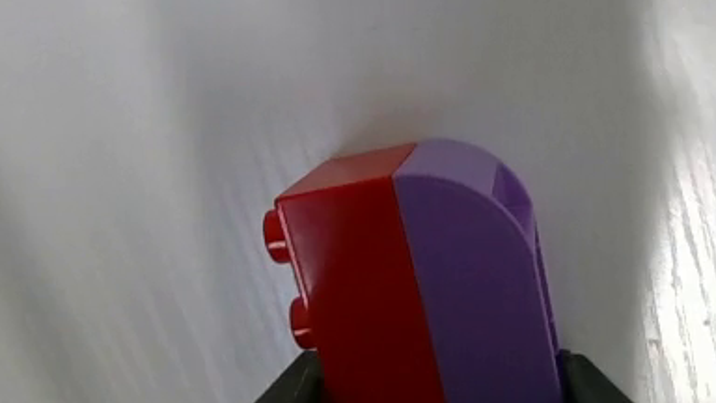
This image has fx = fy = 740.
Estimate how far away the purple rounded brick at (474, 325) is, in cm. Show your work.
Actual size ≈ 1.9 cm
Edge pixels: (431, 336), (549, 308)
Size in pixels = √((549 − 431)² + (336 − 308)²) = 121 px
Distance from the camera = focal length × actual size / size in pixels = 740 × 1.9 / 121 = 11.6 cm
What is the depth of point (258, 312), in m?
0.153
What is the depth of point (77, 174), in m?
0.147
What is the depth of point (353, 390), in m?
0.122
